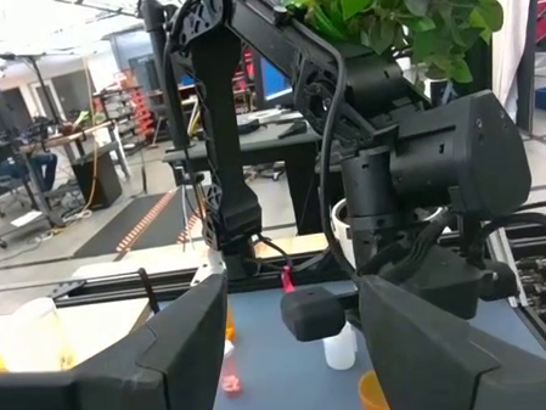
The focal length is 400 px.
Robot, how far are your fingertips from the white bottle, in millimeters? Digits only.
352
